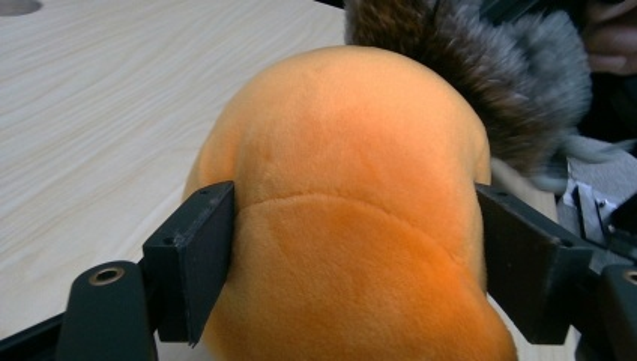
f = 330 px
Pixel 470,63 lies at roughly 11.0 centimeters from the camera.
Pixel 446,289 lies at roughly 6.4 centimeters from the camera.
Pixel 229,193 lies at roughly 8.6 centimeters from the camera.
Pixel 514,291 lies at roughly 7.8 centimeters from the camera.
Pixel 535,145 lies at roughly 12.1 centimeters from the camera.
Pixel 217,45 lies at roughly 32.2 centimeters from the camera.
